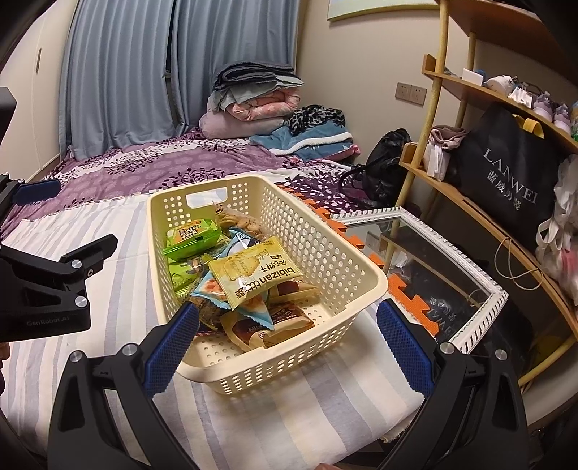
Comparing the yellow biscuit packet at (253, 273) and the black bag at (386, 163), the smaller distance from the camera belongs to the yellow biscuit packet.
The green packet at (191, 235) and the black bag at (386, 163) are 27.7 in apart.
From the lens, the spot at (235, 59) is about 50.5 in away.
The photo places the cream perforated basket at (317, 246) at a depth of 10.4 in.
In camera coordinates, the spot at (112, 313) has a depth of 8.7 in.
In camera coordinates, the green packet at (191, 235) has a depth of 10.2 in.
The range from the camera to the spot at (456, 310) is 11.6 in.
